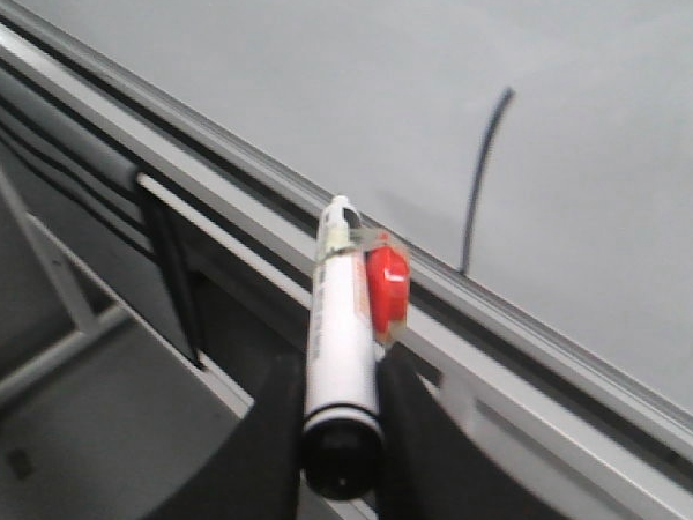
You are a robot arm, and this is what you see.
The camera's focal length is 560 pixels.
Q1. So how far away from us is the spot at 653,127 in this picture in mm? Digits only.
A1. 165

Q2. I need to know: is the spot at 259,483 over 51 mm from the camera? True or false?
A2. True

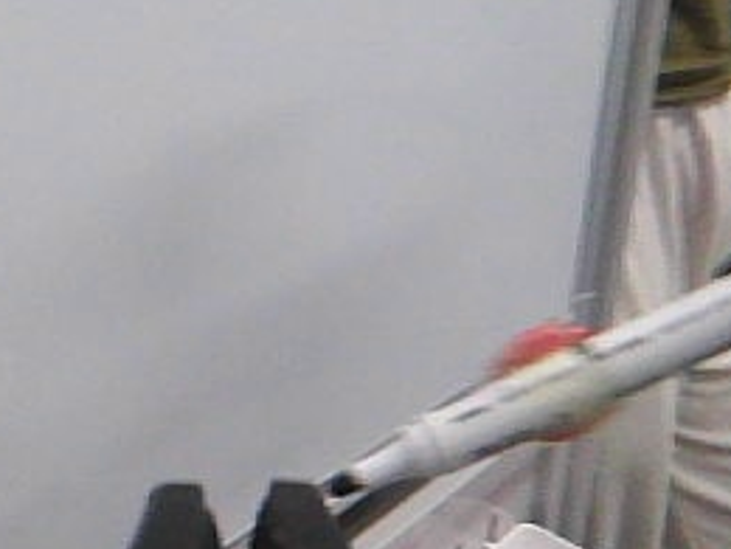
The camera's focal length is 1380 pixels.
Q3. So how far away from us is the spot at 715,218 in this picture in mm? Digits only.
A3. 813

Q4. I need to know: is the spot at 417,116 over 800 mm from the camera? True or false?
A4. False

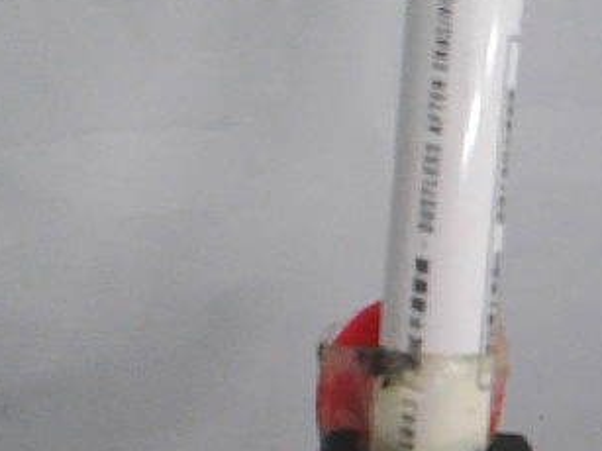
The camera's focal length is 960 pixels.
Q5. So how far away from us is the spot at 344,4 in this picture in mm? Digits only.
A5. 183

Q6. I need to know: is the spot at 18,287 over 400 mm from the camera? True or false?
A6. False

